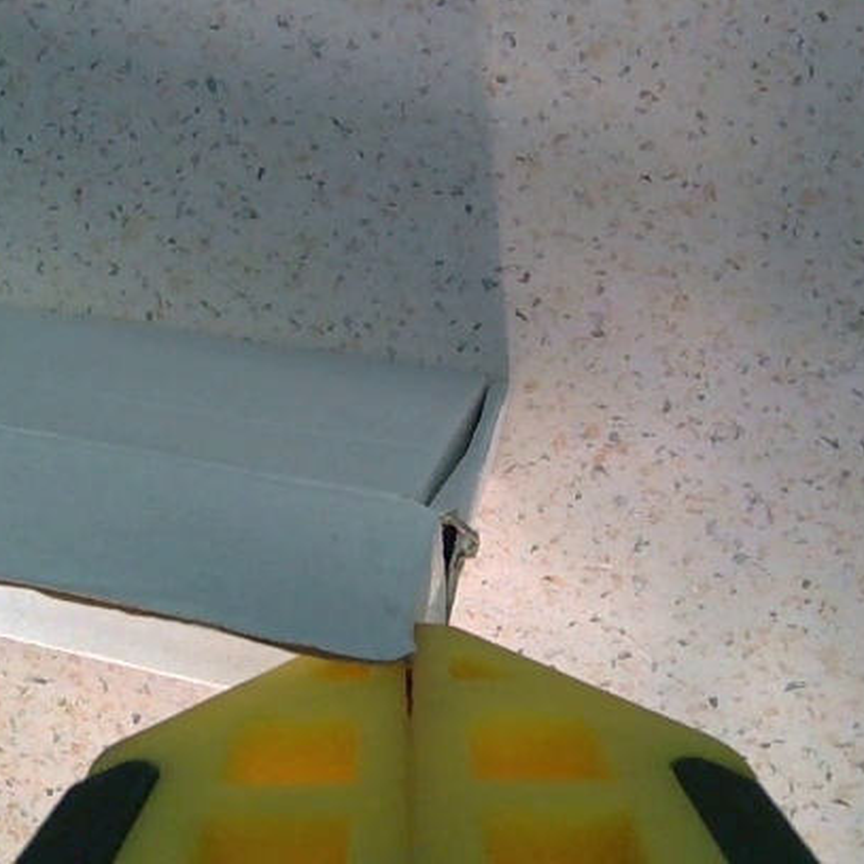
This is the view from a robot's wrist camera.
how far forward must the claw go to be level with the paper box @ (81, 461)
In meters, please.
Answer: Around 0.017 m.
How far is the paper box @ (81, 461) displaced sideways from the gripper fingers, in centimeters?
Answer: 4.0 cm to the left.
